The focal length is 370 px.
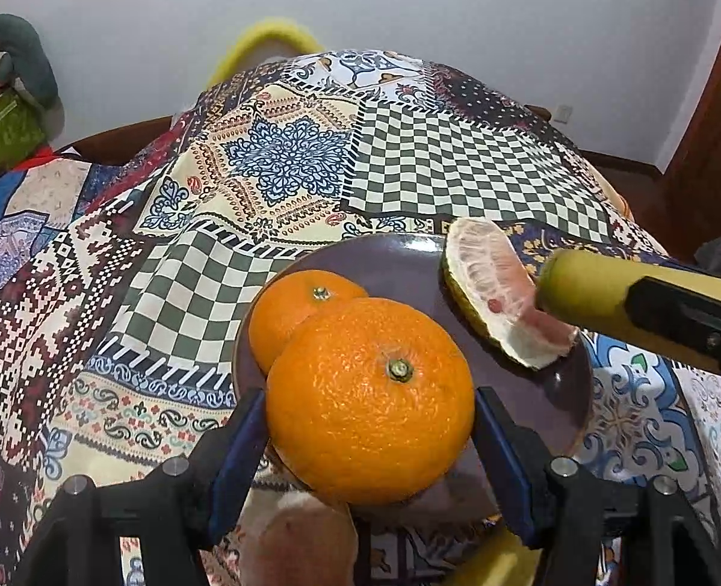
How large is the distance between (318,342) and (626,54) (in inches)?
76.41

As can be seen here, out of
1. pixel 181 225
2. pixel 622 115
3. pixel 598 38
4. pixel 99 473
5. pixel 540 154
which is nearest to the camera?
pixel 99 473

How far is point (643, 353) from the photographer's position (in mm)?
202

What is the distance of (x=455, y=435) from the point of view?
0.307 ft

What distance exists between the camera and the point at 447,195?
1.039 ft

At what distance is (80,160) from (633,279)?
37.10 inches

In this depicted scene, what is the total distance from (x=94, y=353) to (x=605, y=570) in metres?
0.292

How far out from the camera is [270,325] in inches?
6.39

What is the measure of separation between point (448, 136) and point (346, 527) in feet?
1.281

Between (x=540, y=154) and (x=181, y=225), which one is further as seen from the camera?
(x=540, y=154)

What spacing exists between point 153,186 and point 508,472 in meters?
0.308

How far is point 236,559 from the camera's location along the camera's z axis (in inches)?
4.83

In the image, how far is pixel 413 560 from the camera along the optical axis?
0.429 feet

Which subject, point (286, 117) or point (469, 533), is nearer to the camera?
point (469, 533)

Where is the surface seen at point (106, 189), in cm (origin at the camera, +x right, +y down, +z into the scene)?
(-34.5, -14.1, 40.0)

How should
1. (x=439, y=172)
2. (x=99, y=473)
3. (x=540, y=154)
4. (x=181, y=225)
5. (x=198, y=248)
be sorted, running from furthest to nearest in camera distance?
1. (x=540, y=154)
2. (x=439, y=172)
3. (x=181, y=225)
4. (x=198, y=248)
5. (x=99, y=473)

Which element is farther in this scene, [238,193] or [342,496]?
[238,193]

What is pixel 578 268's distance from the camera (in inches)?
5.39

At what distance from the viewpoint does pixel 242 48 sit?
104.0 cm

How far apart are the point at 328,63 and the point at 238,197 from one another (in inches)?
10.82

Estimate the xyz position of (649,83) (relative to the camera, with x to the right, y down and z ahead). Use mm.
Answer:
(1445, -1072, 1211)

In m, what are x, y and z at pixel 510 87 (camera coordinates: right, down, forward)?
(0.619, -0.866, 1.289)

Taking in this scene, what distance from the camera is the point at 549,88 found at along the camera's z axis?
128.9cm
